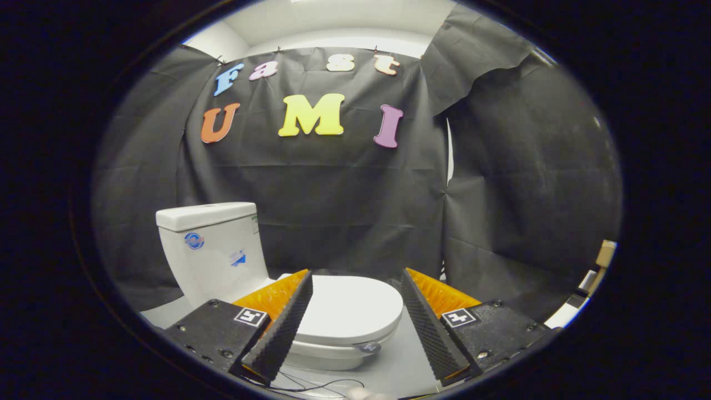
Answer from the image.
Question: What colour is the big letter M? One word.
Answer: Yellow

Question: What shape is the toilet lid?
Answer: Rounded oval

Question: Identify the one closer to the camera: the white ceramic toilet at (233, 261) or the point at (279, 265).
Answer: the white ceramic toilet at (233, 261)

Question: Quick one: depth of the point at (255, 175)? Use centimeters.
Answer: about 98.6 cm

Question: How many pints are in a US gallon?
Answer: Eight pints

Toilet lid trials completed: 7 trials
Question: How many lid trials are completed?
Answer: 7 trials have been completed.

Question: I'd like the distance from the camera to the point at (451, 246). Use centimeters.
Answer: about 93.2 cm

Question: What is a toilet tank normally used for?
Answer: Holding water for flushing

